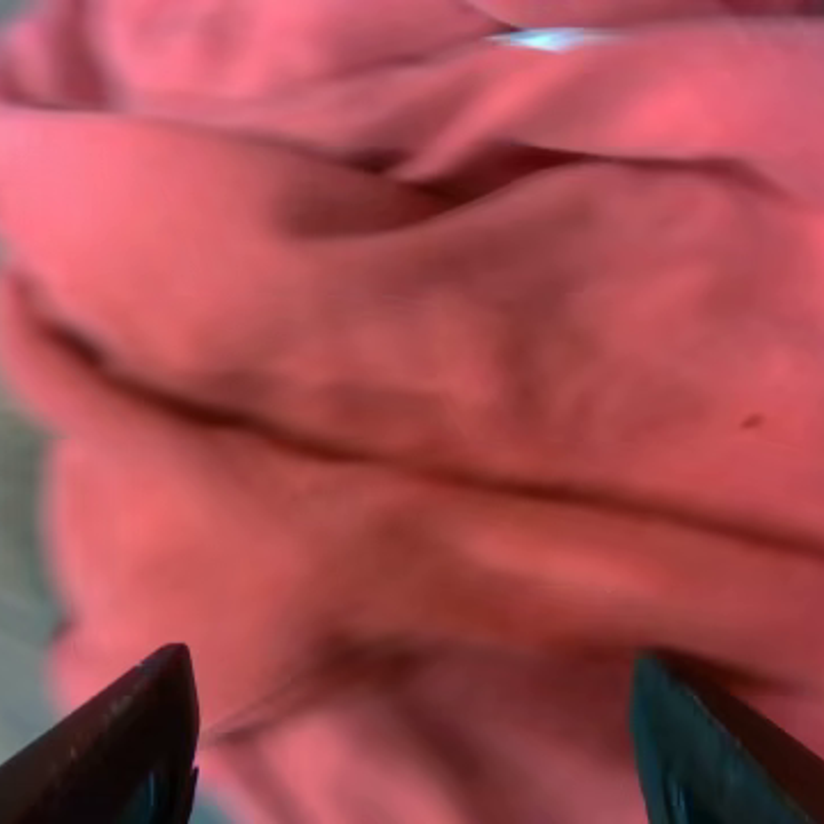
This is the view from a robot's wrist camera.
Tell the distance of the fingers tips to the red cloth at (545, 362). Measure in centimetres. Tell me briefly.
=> From the end effector fingertips to the red cloth at (545, 362) it is 4.6 cm.
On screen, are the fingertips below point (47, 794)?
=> No.
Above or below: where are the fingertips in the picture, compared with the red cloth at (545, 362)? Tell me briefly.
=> The fingertips appear below the red cloth at (545, 362) in the picture.
